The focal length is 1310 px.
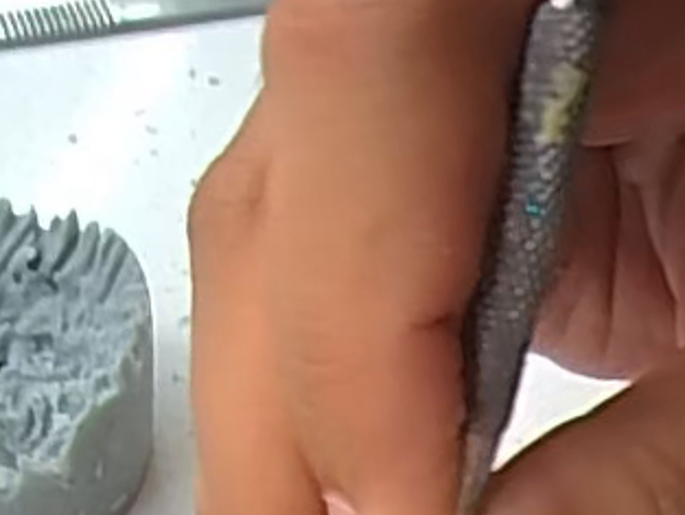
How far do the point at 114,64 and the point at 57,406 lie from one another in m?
0.10

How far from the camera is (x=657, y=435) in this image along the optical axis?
0.351 feet

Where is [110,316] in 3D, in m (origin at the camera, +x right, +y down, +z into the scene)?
(-0.033, 0.008, 0.187)

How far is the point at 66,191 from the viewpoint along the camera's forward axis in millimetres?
240

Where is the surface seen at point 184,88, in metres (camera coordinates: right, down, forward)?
(-0.032, -0.034, 0.263)

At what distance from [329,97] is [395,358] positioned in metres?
0.02

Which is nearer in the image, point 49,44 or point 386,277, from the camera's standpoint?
point 386,277

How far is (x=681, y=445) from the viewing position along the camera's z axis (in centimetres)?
10.7

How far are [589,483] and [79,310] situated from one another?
0.352ft

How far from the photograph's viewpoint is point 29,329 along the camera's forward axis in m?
0.20

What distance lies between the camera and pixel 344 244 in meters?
0.09

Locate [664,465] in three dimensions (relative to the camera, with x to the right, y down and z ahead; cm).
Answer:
(2.5, 1.6, 10.5)

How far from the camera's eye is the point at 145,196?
0.785 feet

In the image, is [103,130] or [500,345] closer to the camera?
[500,345]

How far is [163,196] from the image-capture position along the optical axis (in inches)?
9.42

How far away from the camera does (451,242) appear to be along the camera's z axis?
9.0 cm

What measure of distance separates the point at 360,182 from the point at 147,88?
17.9 cm

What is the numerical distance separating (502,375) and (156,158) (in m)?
0.16

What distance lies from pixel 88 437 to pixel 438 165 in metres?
0.09

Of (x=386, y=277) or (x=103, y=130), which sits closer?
(x=386, y=277)

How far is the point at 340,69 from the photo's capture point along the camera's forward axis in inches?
3.52
